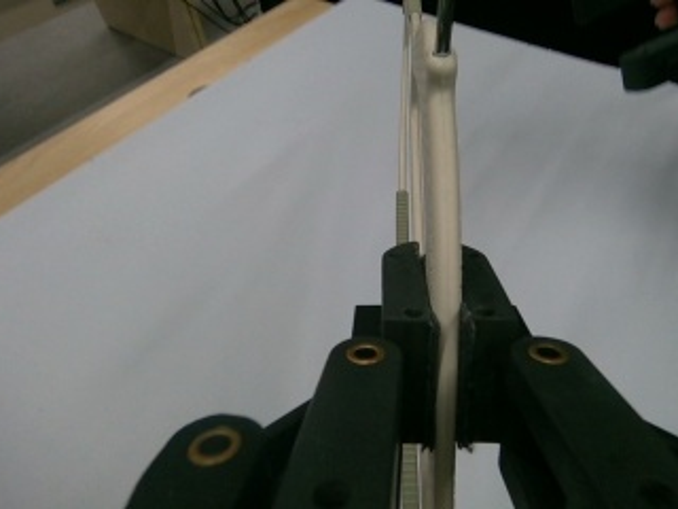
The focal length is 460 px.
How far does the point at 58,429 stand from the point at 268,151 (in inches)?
10.26

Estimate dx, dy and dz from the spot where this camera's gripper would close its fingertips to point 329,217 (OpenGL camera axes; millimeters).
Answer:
(-27, 37, -257)

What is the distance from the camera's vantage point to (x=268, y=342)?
1.002 feet

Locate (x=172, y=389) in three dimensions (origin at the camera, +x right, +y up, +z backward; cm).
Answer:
(-10.2, -8.3, -29.3)

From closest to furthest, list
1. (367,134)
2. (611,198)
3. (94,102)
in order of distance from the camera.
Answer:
1. (611,198)
2. (367,134)
3. (94,102)

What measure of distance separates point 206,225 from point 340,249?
110 mm

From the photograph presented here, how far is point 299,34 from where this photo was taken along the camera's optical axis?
1.803 ft

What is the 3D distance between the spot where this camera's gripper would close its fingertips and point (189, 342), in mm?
237

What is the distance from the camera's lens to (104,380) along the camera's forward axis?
30.2 cm

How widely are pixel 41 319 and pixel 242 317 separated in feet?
0.460

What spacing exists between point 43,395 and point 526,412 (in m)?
0.320

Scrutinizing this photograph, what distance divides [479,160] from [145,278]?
0.936 ft

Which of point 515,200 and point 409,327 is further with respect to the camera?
point 515,200

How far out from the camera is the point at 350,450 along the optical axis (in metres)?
0.055

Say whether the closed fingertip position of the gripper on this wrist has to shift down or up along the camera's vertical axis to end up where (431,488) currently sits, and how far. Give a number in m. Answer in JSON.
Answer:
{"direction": "down", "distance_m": 0.036}

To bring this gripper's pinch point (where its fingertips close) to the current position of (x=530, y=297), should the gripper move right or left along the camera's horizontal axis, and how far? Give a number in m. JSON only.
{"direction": "right", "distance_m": 0.111}

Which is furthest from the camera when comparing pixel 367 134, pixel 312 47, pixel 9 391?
pixel 312 47

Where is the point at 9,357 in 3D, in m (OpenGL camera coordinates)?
(-0.214, -0.067, -0.319)

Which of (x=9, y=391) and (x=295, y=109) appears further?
(x=295, y=109)

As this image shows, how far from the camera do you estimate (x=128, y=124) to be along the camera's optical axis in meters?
0.502

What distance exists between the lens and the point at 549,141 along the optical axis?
39.8 cm

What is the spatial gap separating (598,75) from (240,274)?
0.408 metres

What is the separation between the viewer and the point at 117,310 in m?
0.333

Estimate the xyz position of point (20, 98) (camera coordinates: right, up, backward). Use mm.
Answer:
(-1077, 530, -1659)

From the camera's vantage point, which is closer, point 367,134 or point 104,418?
point 104,418

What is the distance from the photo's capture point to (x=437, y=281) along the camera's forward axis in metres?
0.084

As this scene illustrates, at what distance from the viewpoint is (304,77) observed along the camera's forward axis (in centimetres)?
49.5
